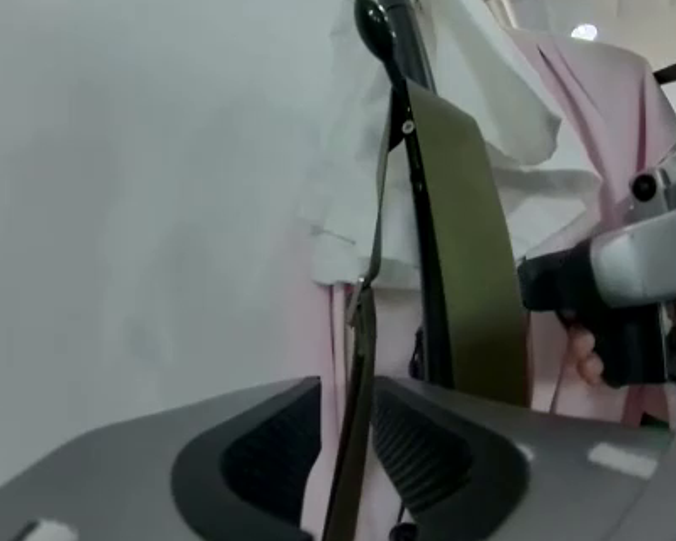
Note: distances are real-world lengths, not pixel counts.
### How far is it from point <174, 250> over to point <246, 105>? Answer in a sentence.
Measured in 3D, the distance from point <174, 250> to point <246, 105> is 0.198 m.

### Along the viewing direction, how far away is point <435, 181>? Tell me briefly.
Point <435, 181> is at a depth of 0.115 m.

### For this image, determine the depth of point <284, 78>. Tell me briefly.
From the lens, point <284, 78> is about 0.288 m away.

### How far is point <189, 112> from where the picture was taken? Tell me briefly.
The depth at point <189, 112> is 0.243 m.

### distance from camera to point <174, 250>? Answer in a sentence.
From where the picture was taken, point <174, 250> is about 0.240 m away.

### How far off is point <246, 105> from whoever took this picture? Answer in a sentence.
From where the picture was taken, point <246, 105> is about 0.276 m away.

